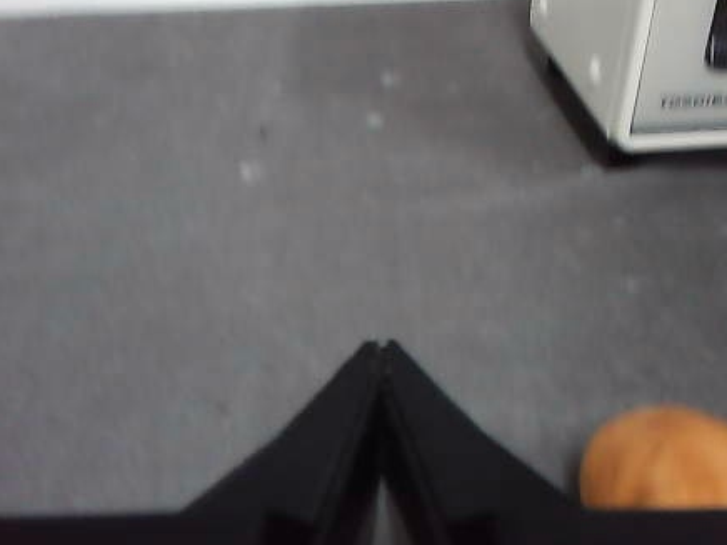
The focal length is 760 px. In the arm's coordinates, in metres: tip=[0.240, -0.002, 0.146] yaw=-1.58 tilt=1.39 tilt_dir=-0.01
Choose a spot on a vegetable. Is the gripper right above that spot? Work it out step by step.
Vegetable: pixel (691, 460)
Spot straight below the gripper: below the picture
Error right in the picture ~ 0.084 m
Error up in the picture ~ 0.057 m
Picture right, in the arm's axes = (cos(yaw), sin(yaw)) = (cos(-1.58), sin(-1.58)) = (-0.009, -1.000)
Picture up, in the arm's axes = (-sin(yaw), cos(yaw)) = (1.000, -0.009)
Move = error right * picture right + error up * picture up = 0.084 * (-0.009, -1.000) + 0.057 * (1.000, -0.009) = (0.056, -0.085) m
Goal = tip + move = (0.240, -0.002) + (0.056, -0.085) = (0.296, -0.087) m
Distance to move = sqrt(0.056**2 + (-0.085)**2) = 0.102 m
Lined up (within 0.02 m)? 0.102 >= 0.02, so no
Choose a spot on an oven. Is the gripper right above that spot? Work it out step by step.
Oven: pixel (617, 14)
Spot straight below the gripper: below the picture
Error right in the picture ~ 0.127 m
Error up in the picture ~ 0.320 m
Picture right, in the arm's axes = (cos(yaw), sin(yaw)) = (cos(-1.58), sin(-1.58)) = (-0.009, -1.000)
Picture up, in the arm's axes = (-sin(yaw), cos(yaw)) = (1.000, -0.009)
Move = error right * picture right + error up * picture up = 0.127 * (-0.009, -1.000) + 0.320 * (1.000, -0.009) = (0.319, -0.130) m
Goal = tip + move = (0.240, -0.002) + (0.319, -0.130) = (0.559, -0.132) m
Distance to move = sqrt(0.319**2 + (-0.130)**2) = 0.344 m
Lined up (within 0.02 m)? 0.344 >= 0.02, so no
